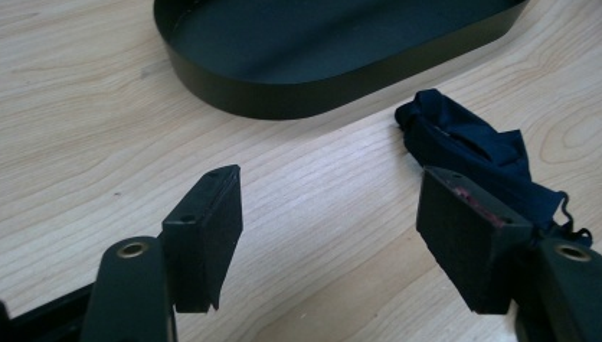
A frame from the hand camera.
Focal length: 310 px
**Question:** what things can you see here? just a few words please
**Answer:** tray, dark blue fabric item, gripper, table

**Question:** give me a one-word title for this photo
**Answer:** workspace

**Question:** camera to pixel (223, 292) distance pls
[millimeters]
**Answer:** 139

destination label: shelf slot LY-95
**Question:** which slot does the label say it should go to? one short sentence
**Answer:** it should go to slot LY-95.

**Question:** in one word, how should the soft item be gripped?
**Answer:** gently

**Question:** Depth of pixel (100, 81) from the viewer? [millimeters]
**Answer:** 199

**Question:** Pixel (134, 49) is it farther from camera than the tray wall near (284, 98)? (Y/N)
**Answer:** Y

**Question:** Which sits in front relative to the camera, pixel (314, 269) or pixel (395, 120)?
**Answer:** pixel (314, 269)

